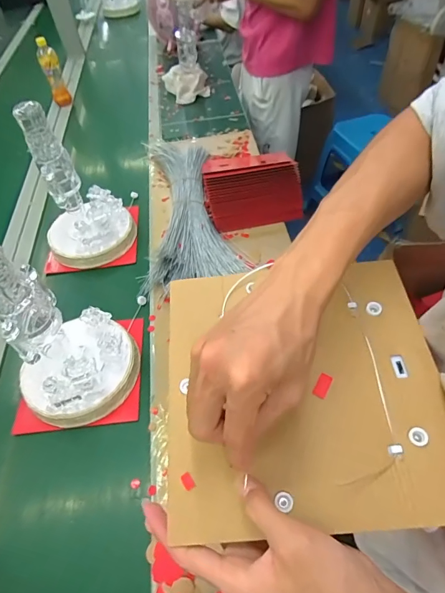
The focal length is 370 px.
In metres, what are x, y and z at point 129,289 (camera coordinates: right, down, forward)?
(-0.227, -0.016, 0.898)

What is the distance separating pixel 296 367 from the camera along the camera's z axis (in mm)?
228

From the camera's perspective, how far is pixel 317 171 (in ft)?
6.261

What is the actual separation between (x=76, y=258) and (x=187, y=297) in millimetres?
615

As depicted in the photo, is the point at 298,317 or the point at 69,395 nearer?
the point at 298,317

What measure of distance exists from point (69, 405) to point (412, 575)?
515 mm

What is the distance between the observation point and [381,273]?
1.146ft

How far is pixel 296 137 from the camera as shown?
1.427 metres

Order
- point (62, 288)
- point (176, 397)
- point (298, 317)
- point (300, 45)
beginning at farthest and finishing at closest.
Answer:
point (300, 45), point (62, 288), point (176, 397), point (298, 317)

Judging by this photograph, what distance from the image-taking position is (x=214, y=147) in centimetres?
116.6

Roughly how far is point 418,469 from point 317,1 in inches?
47.46

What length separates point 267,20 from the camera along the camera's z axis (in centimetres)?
113.6

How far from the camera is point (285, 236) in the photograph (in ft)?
2.992

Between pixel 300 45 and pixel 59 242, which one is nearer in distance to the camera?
pixel 59 242

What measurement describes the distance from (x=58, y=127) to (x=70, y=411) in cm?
128.8

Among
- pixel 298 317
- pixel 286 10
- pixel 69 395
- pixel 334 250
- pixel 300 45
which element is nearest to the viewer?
pixel 298 317

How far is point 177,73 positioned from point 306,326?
1.493 metres

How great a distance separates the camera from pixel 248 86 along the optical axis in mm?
1434

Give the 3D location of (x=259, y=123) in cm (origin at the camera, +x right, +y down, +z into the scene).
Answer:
(14.0, -65.2, 138.9)

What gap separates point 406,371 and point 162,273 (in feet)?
1.966

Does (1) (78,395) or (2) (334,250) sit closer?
(2) (334,250)

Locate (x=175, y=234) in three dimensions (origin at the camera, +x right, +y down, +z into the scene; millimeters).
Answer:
(-111, -147, 873)

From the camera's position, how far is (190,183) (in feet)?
3.310
